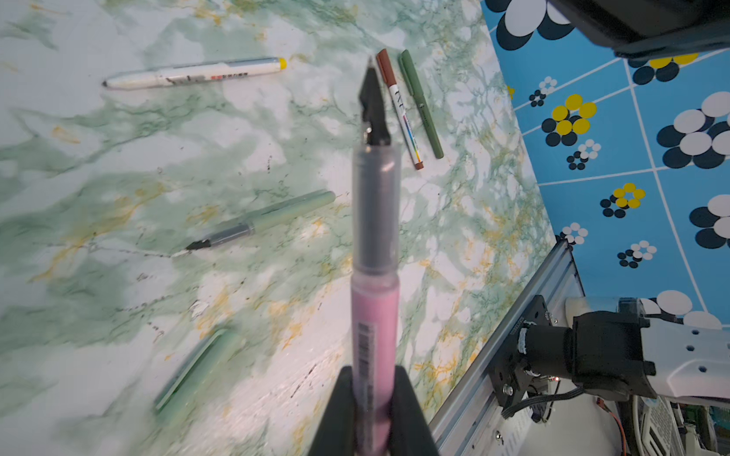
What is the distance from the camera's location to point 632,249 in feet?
1.87

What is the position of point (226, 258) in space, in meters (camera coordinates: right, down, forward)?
(-0.098, 0.019, 0.208)

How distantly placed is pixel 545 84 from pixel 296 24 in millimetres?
531

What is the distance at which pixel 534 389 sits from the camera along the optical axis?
412 millimetres

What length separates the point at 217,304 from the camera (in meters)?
0.20

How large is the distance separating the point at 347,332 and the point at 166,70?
23.0 cm

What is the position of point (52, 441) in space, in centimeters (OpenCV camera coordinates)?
(-15.2, 9.7, 14.8)

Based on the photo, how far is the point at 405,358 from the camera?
0.30 metres

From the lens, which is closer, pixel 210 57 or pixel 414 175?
pixel 210 57

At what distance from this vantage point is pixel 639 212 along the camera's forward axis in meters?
0.54

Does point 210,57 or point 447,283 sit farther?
point 447,283

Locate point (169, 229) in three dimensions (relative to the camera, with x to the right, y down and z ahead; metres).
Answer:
(-0.125, 0.000, 0.189)

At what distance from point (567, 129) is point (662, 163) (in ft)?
0.51

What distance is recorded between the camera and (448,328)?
1.140 ft

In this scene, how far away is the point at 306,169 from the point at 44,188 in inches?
6.32

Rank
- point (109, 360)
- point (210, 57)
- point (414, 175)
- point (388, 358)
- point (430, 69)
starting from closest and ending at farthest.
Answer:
point (388, 358) < point (109, 360) < point (210, 57) < point (414, 175) < point (430, 69)

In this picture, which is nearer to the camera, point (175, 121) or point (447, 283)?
point (175, 121)

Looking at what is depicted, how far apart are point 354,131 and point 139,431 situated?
0.875ft

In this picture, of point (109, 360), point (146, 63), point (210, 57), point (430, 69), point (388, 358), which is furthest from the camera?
point (430, 69)

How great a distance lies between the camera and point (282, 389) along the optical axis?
0.720ft

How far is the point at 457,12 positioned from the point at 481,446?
610 mm

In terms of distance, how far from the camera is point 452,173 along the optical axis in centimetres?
40.4

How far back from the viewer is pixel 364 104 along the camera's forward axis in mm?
52
